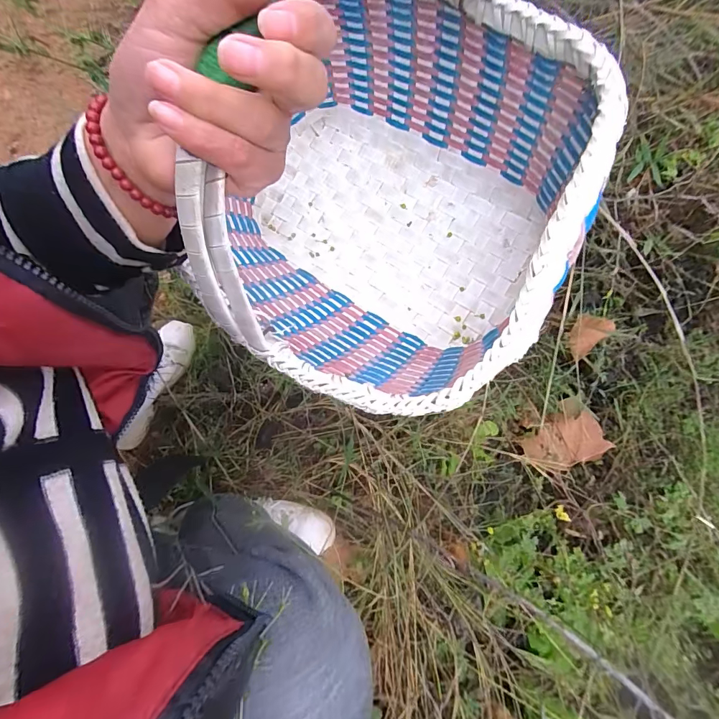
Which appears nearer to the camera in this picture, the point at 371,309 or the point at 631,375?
the point at 371,309

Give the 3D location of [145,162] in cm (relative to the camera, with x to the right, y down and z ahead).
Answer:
(-10.4, -9.7, 18.8)

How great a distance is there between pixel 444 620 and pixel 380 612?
0.286ft

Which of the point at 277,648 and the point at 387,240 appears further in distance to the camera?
the point at 387,240

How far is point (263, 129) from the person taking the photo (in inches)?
6.45

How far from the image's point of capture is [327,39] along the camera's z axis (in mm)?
158

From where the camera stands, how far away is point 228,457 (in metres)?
0.667

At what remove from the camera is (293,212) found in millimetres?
443

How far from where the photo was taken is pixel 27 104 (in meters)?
1.126

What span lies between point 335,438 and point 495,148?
1.617 ft

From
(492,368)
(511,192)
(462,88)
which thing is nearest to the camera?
(492,368)

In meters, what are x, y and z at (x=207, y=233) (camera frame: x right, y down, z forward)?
(-0.076, -0.065, 0.199)

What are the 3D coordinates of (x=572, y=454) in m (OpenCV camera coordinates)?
(0.464, 0.201, 0.909)

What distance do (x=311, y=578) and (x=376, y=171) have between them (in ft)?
1.236

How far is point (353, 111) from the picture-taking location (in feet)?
1.312

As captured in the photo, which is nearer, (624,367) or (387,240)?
(387,240)

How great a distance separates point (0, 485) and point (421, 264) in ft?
1.128

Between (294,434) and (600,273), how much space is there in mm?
853

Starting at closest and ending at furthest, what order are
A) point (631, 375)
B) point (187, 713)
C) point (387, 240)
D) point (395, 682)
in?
point (187, 713) < point (387, 240) < point (395, 682) < point (631, 375)

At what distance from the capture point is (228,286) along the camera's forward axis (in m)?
0.223

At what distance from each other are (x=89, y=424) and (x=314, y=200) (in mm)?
307

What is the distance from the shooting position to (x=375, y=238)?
41.3 centimetres

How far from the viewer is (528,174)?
33.1 cm
